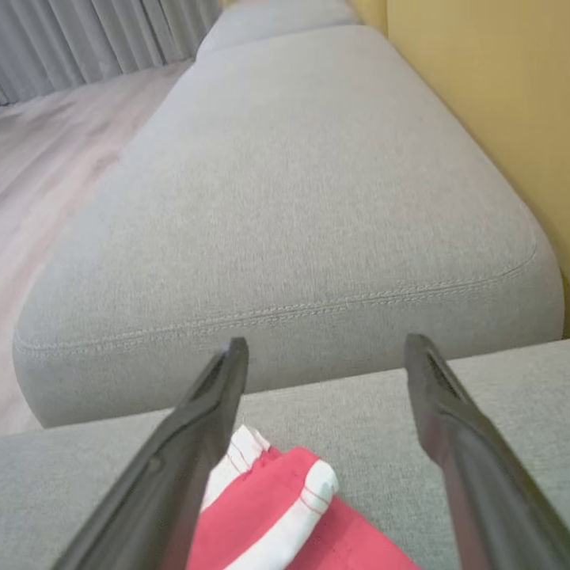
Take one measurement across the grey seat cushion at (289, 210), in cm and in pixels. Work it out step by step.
Real span ≈ 49.1 cm
Edge pixels: (58, 250), (499, 174)
Span in the image = √((499 − 58)² + (250 − 174)²) = 448 px
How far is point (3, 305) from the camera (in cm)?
100.0
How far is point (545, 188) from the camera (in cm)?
42.1
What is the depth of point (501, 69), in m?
0.478
